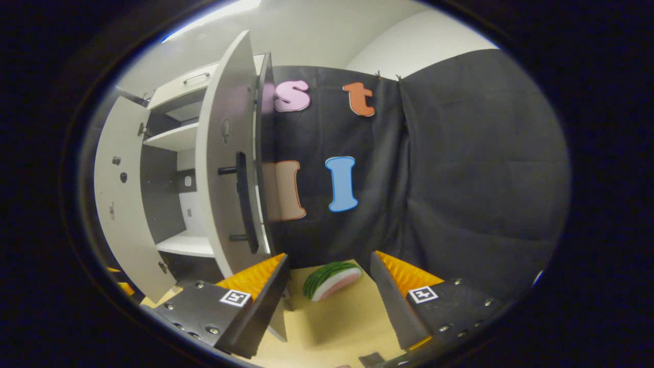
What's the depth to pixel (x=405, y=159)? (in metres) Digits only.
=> 0.904
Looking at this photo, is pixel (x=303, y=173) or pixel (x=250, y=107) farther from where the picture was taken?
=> pixel (x=303, y=173)
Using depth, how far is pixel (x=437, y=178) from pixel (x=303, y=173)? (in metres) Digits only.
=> 0.717
